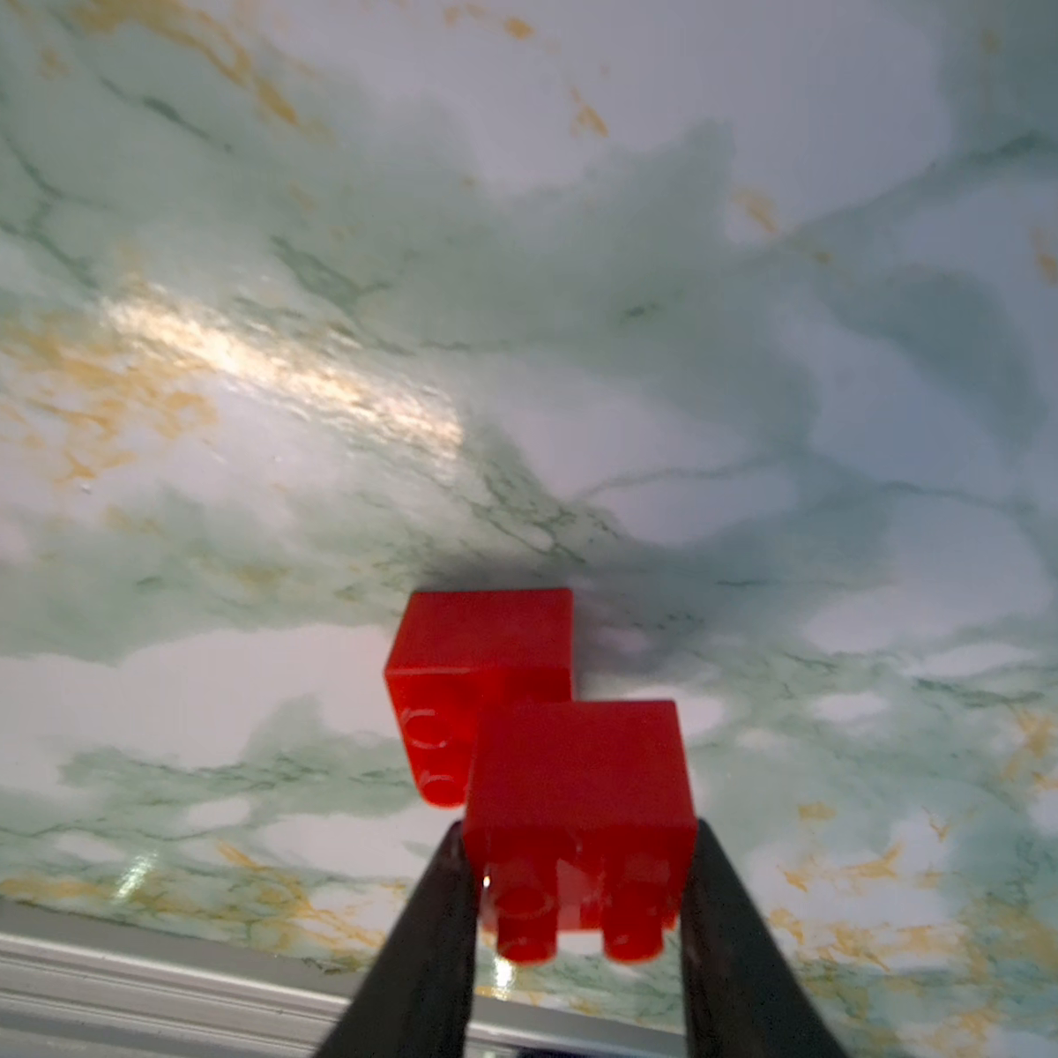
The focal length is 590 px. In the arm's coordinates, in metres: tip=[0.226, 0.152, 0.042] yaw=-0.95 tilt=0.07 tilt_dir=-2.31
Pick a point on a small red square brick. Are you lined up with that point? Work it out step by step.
Small red square brick: at (578, 779)
Spot straight below the gripper: (562, 855)
Error right in the picture: about 0.002 m
Error up in the picture: about 0.018 m
Picture right, in the arm's axes = (cos(yaw), sin(yaw)) = (cos(-0.95), sin(-0.95)) = (0.582, -0.813)
Picture up, in the arm's axes = (-sin(yaw), cos(yaw)) = (0.813, 0.582)
Move = error right * picture right + error up * picture up = 0.002 * (0.582, -0.813) + 0.018 * (0.813, 0.582) = (0.016, 0.009) m
Target = tip + move = (0.226, 0.152) + (0.016, 0.009) = (0.242, 0.161) m
Distance to move = sqrt(0.016^2 + 0.009^2) = 0.018 m
Lined up (within 0.02 m)? 0.018 < 0.02, so yes
